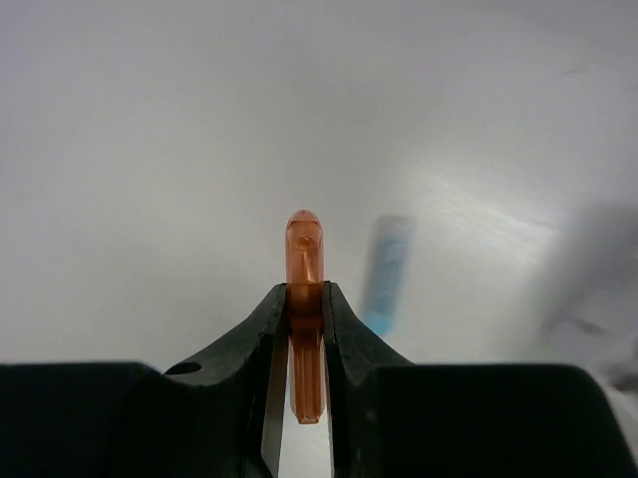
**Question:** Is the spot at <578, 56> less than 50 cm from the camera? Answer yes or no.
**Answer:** yes

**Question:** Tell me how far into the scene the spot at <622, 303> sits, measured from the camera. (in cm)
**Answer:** Roughly 27.2 cm from the viewpoint.

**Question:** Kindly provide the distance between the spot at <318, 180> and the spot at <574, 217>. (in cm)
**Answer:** Just about 18.8 cm.

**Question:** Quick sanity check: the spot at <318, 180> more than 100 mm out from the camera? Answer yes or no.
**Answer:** yes

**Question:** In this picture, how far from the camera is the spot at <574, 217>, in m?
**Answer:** 0.281 m, roughly.

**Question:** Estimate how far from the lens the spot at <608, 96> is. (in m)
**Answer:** Close to 0.282 m.

